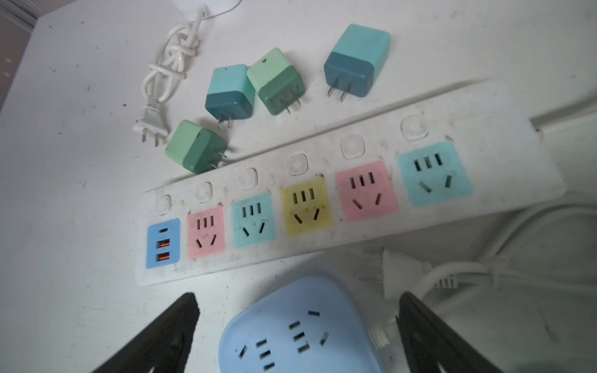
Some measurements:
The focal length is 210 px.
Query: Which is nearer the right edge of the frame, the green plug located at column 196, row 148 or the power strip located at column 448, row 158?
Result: the power strip
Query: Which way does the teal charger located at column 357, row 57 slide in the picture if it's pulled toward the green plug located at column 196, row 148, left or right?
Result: left
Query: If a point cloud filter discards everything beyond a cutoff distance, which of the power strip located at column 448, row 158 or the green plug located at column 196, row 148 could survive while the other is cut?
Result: the power strip
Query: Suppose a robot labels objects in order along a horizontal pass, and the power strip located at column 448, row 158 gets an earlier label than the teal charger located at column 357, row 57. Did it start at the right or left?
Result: right
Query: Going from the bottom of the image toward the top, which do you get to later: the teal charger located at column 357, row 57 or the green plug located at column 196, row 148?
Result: the teal charger
